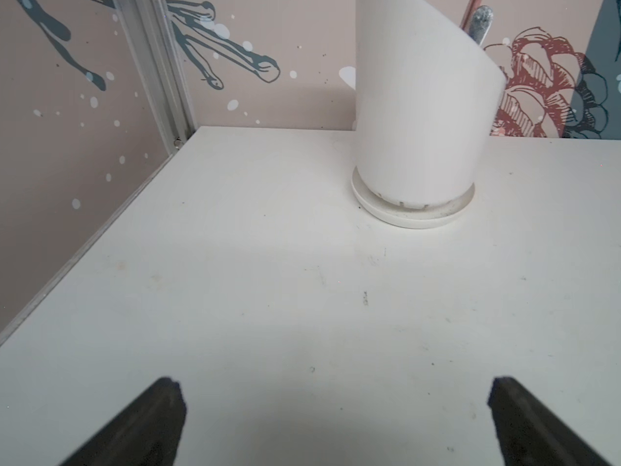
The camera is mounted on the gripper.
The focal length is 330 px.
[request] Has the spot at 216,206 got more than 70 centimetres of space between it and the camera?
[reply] No
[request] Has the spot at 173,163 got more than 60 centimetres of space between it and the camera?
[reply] No
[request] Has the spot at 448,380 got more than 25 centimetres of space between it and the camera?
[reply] No
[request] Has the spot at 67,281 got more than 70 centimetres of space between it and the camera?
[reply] No
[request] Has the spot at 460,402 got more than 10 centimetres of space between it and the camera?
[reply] Yes
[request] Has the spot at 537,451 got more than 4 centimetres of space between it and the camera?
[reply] Yes
